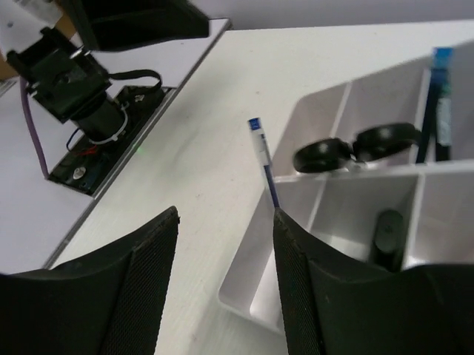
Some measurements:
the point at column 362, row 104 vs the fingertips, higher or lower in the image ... Higher.
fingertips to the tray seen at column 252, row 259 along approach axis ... 15 mm.
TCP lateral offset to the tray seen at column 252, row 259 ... Right 18 mm.
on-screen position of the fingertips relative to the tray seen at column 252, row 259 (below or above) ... Above.
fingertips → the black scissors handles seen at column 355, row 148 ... 74 mm.
